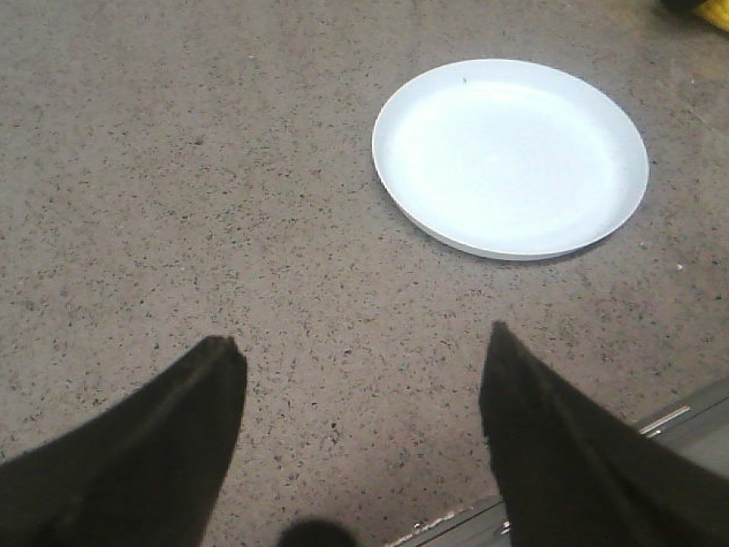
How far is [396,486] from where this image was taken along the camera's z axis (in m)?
0.282

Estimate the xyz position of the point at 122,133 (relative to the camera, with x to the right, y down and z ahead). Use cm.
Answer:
(-17.9, -10.4, 41.5)

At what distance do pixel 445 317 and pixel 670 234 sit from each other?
0.523 feet

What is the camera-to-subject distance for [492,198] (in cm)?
37.5

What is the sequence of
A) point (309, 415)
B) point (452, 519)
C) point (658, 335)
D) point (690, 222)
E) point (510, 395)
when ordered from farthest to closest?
point (690, 222) → point (658, 335) → point (309, 415) → point (452, 519) → point (510, 395)

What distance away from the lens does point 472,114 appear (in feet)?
1.376

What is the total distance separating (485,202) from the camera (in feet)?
1.226

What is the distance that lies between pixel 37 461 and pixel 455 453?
0.245 m

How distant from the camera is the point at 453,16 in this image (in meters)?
0.492

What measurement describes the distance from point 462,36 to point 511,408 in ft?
1.442

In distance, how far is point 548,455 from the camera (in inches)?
3.49

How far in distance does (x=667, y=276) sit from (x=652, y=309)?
2.7 centimetres

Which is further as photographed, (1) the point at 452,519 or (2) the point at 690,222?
(2) the point at 690,222

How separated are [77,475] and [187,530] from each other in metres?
0.029

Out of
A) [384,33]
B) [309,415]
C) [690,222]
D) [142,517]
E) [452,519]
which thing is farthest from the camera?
[384,33]

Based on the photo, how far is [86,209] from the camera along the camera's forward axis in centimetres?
37.7

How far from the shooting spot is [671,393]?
307 millimetres

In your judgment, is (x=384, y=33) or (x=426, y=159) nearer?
(x=426, y=159)

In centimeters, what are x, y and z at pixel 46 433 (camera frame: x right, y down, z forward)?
(-16.4, 8.2, 29.7)

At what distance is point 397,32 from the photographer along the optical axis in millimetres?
480

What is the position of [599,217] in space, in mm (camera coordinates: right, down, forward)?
(150, -36, 362)

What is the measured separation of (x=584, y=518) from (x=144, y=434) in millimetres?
61

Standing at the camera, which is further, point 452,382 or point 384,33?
point 384,33
